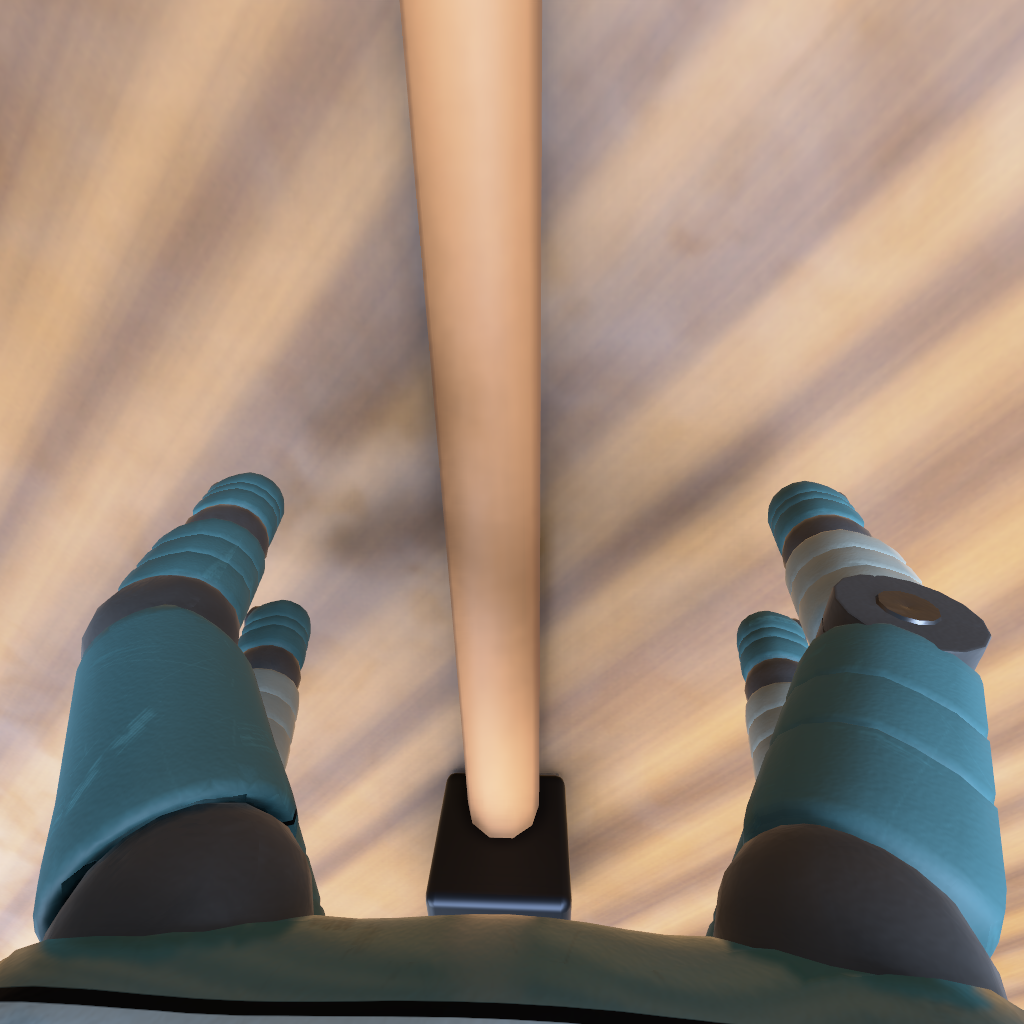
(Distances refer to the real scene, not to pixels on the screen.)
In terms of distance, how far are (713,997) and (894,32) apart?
0.549 feet

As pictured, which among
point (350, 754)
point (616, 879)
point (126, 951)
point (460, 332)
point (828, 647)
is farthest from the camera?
point (616, 879)

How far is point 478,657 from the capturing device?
0.147 meters

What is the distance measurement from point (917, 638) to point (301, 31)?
0.539 ft

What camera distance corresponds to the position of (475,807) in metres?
0.181

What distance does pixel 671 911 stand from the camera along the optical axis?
246 mm

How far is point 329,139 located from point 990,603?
0.786 feet

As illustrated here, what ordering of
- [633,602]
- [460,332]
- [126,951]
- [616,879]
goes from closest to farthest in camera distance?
[126,951], [460,332], [633,602], [616,879]

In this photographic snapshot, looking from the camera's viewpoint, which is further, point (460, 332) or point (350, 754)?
point (350, 754)

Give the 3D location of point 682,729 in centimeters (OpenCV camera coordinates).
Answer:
(6.7, 8.6, 19.4)

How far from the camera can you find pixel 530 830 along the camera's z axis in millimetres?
184

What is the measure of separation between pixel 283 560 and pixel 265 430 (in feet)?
0.150

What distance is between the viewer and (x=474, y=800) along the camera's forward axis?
18.0 centimetres

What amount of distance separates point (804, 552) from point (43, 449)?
0.213 meters

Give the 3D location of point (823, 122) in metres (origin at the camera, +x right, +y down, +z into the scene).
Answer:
(0.071, -0.089, 0.112)

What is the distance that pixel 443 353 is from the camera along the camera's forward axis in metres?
0.114

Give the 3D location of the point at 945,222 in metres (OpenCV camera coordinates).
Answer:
(0.105, -0.070, 0.119)

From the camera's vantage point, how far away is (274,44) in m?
0.111

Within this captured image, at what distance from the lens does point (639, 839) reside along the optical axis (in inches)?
8.79

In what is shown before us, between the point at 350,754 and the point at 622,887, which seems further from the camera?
the point at 622,887

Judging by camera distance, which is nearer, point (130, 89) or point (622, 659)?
point (130, 89)

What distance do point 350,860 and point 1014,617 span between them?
0.291 m

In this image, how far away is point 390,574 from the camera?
16.9 centimetres
